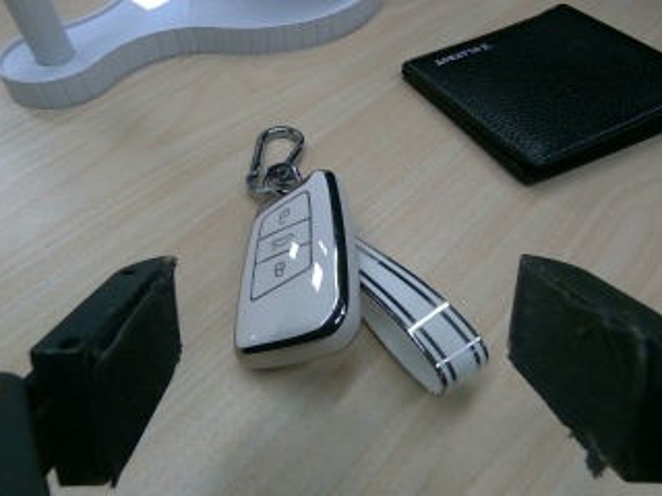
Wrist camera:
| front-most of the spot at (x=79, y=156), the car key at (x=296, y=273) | the car key at (x=296, y=273) |
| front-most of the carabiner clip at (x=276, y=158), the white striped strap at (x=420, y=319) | the white striped strap |
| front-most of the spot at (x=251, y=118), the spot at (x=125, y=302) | the spot at (x=125, y=302) |
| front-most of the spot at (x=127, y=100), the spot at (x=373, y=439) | the spot at (x=373, y=439) |
